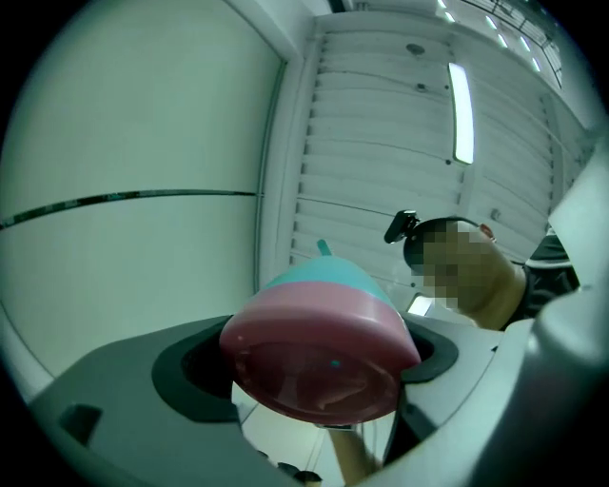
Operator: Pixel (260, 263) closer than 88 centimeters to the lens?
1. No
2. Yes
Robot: 1
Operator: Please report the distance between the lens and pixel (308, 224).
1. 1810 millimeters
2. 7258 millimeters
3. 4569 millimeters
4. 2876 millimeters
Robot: 1
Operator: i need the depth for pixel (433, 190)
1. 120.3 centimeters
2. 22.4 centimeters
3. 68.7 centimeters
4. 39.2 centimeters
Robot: 1
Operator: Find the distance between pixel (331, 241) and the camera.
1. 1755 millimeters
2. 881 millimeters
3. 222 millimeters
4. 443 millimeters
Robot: 1
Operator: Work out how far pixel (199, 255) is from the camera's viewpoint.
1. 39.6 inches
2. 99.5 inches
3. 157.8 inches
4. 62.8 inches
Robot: 1
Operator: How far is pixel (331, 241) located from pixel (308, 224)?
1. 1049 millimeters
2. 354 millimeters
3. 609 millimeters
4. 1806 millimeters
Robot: 2
